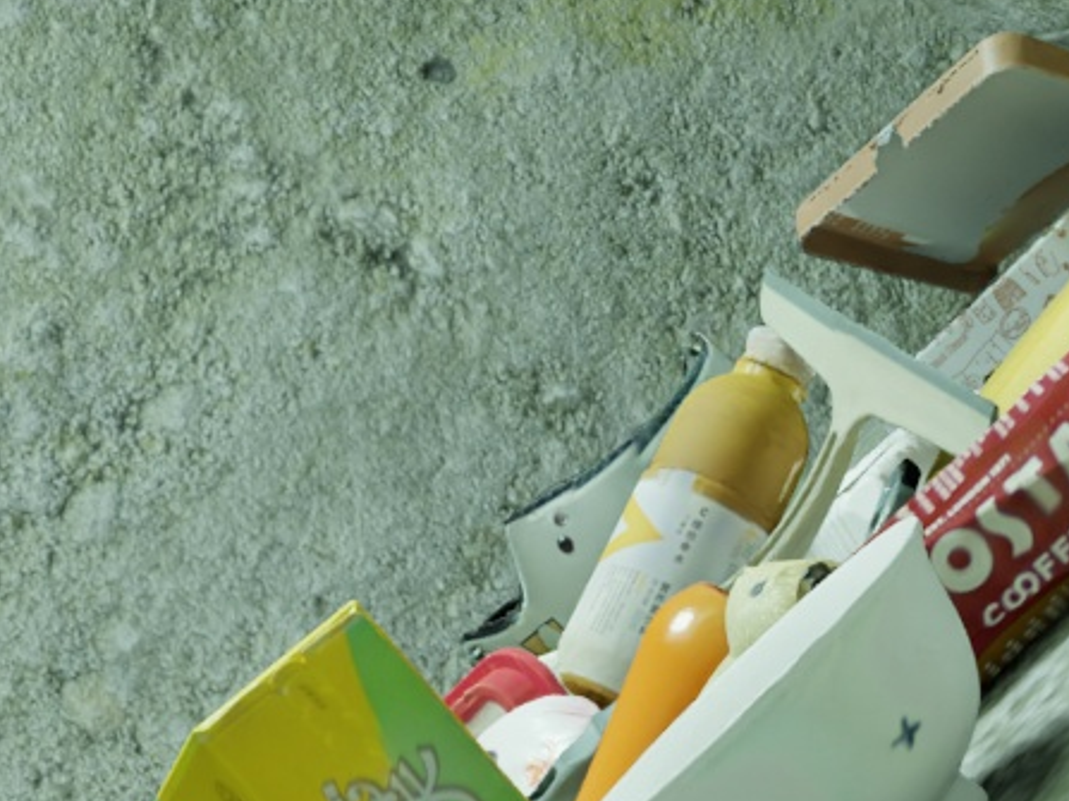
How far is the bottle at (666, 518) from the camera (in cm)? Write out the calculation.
Endpoints: (789, 346), (600, 702)
True size ≈ 18.3 cm
Size in pixels = √((789 - 600)² + (702 - 346)²) = 403 px
Focal length ≈ 2190 px
Distance from the camera = focal length × true size / size in pixels = 2190 × 18.3 / 403 = 99.4 cm
